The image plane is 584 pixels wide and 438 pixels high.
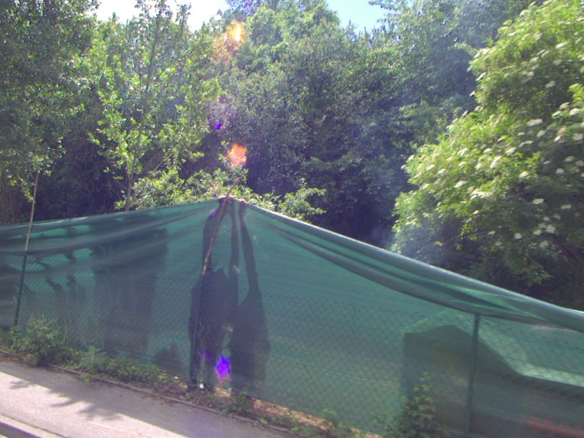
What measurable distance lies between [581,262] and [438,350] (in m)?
8.12

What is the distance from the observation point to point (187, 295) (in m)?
6.00

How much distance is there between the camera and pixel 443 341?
5.02 m

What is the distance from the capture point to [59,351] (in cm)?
630

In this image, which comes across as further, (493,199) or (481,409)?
(493,199)

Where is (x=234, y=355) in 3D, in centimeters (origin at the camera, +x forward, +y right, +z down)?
(571, -60, 137)

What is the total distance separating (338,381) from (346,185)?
14279mm

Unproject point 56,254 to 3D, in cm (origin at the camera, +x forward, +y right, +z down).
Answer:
(676, -301, 42)

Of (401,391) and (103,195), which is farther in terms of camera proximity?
(103,195)

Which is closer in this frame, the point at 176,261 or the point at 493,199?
the point at 176,261

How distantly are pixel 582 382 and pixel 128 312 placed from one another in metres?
4.49

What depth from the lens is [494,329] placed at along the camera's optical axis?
473 cm

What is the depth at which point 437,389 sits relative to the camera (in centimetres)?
474

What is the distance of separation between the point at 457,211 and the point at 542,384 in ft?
14.9

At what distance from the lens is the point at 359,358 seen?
523cm

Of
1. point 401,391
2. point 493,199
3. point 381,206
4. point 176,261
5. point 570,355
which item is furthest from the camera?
point 381,206

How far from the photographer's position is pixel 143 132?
9224 millimetres

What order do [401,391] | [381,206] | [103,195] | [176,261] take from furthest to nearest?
[103,195]
[381,206]
[176,261]
[401,391]

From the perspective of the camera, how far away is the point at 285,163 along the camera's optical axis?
19.3 metres

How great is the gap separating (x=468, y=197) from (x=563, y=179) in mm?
1277

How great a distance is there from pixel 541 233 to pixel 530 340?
13.3 feet

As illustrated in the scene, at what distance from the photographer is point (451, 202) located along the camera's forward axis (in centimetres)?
1052

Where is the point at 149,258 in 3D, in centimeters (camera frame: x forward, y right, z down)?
(632, -166, 44)
